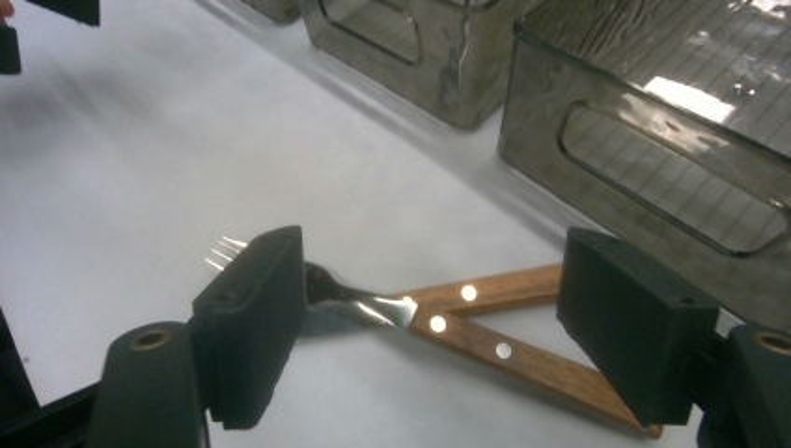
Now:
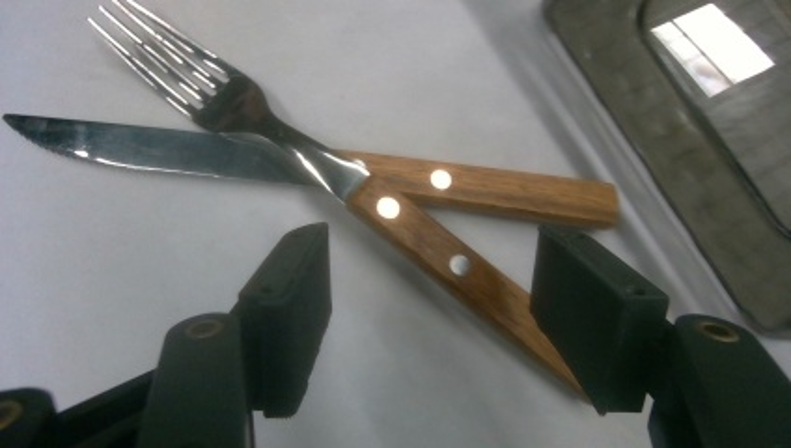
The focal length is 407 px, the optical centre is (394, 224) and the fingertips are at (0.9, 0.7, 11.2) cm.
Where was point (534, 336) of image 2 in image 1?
[582, 390]
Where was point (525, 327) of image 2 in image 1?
[571, 385]
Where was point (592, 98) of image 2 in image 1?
[557, 200]
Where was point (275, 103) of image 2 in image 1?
[336, 275]
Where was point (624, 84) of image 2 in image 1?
[574, 187]
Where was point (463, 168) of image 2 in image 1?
[482, 280]
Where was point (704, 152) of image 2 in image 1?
[651, 216]
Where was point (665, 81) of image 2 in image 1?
[598, 180]
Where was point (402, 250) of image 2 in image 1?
[457, 351]
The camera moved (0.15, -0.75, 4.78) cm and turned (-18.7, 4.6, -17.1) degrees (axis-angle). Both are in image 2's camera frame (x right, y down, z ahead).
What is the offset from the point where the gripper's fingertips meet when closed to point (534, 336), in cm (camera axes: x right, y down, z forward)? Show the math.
Match in image 1: (582, 390)
Lens distortion: small
Without the rotation = (582, 390) rotated by (18.7, -4.6, 17.1) degrees = (498, 285)
Parallax in y = 285 - 336 = -51 px
Pixels from centre = 285 - 224 = 61 px
Depth = (focal length · move down - pixels from centre · move ahead) / parallax = (407 · (-0.75) - 61 · 4.78) / (-51) = (-305.25 - 291.58) / (-51) = -596.83 / (-51) = 11.7 cm
Right of the camera = (x - centre x) · depth / focal length = (534 - 394) · 11.7 / 407 = 4.0 cm
Down from the camera = (y - centre y) · depth / focal length = (336 - 224) · 11.7 / 407 = 3.2 cm
Offset = (right, down, depth) - fingertips = (4.0, 3.2, 11.7) - (0.9, 0.7, 11.2) = (3.1, 2.5, 0.5) cm
Between the fingers? no
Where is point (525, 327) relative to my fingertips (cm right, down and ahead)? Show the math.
Match in image 1: (571, 385)
Lens distortion: small
Without the rotation = (571, 385) rotated by (18.7, -4.6, 17.1) degrees = (491, 279)
Parallax in y = 279 - 327 = -48 px
Pixels from centre = 279 - 224 = 55 px
Depth = (focal length · move down - pixels from centre · move ahead) / parallax = (407 · (-0.75) - 55 · 4.78) / (-48) = (-305.25 - 262.9) / (-48) = -568.15 / (-48) = 11.8 cm
Right of the camera = (x - centre x) · depth / focal length = (525 - 394) · 11.8 / 407 = 3.8 cm
Down from the camera = (y - centre y) · depth / focal length = (327 - 224) · 11.8 / 407 = 3.0 cm
Offset = (right, down, depth) - fingertips = (3.8, 3.0, 11.8) - (0.9, 0.7, 11.2) = (2.9, 2.3, 0.6) cm
Between the fingers? no
